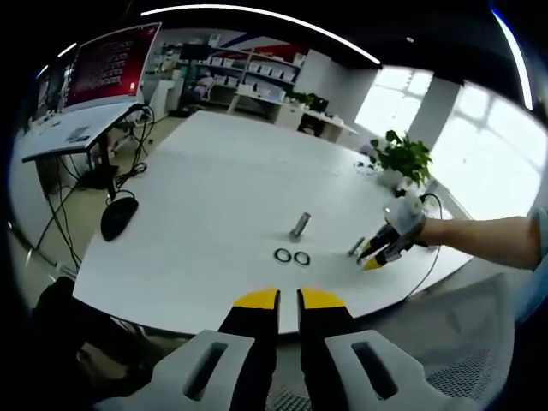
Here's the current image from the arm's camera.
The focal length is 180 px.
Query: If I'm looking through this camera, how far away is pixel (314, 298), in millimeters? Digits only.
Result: 94
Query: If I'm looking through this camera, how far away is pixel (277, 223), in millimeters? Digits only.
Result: 419
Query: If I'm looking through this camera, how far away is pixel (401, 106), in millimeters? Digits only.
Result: 2553
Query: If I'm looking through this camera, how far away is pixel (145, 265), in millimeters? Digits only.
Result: 226
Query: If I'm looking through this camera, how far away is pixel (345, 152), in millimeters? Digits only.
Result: 1232
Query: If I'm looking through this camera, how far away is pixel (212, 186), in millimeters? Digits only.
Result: 441
